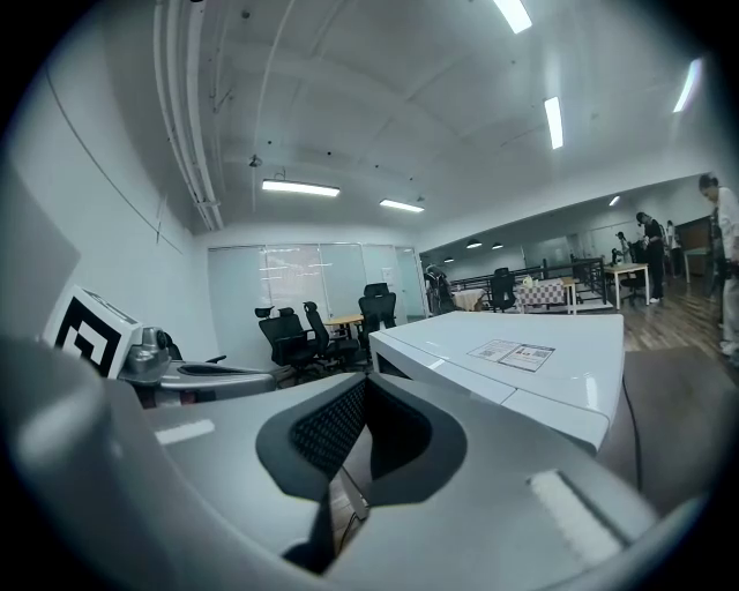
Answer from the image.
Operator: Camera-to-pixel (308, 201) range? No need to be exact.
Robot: 3.6 metres
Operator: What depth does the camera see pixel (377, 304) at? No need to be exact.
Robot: 2.3 metres
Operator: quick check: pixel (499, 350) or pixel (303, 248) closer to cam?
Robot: Pixel (499, 350)
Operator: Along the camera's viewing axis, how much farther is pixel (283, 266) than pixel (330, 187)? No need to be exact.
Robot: 0.7 metres
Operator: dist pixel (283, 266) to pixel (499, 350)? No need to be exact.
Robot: 3.6 metres
